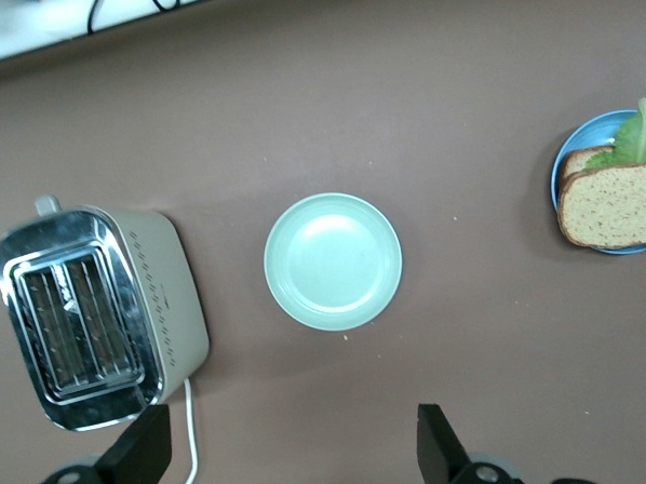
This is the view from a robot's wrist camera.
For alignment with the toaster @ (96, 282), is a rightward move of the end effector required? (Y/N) N
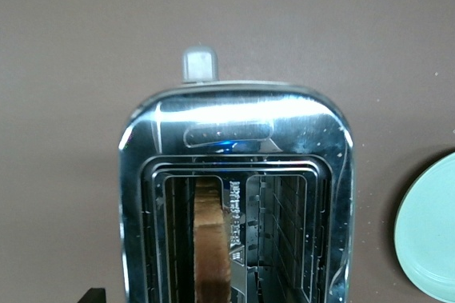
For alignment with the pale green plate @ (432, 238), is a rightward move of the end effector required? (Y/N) Y
